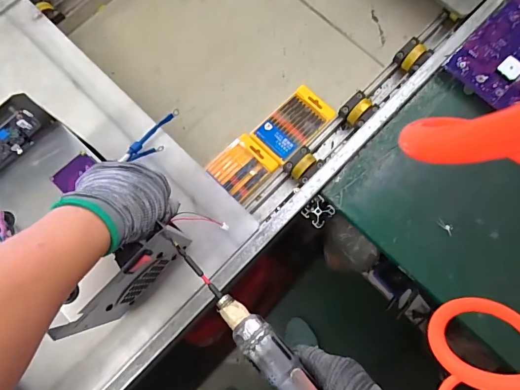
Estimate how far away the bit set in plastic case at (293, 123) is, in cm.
68.5
